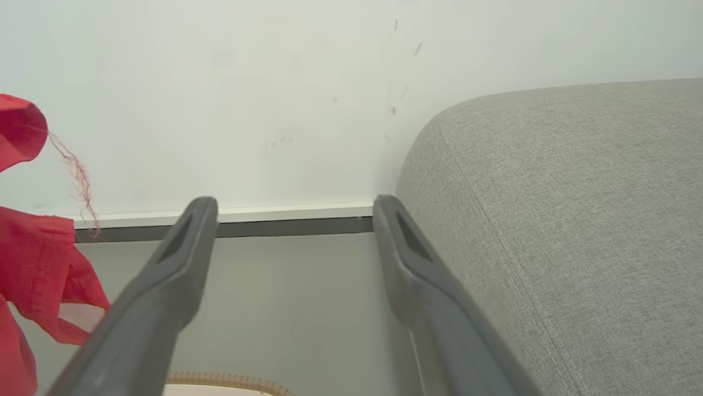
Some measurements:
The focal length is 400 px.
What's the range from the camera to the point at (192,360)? 56 cm
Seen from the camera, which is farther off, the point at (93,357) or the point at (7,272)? the point at (7,272)
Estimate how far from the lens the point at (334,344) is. 59 cm
